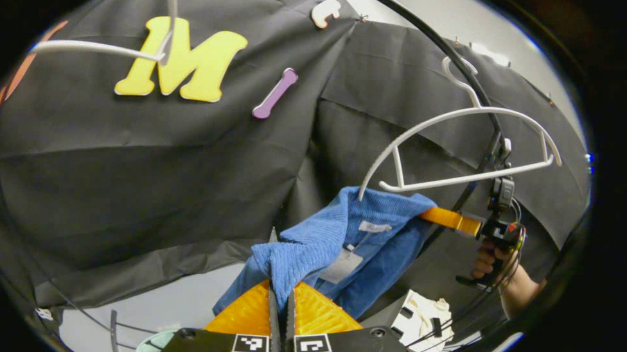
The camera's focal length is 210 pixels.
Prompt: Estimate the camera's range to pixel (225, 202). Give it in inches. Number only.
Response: 33.3

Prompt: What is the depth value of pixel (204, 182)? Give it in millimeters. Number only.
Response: 683

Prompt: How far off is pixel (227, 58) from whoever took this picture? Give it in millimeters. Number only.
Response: 469

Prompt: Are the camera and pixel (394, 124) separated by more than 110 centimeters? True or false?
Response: false

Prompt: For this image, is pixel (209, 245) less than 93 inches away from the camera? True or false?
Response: true

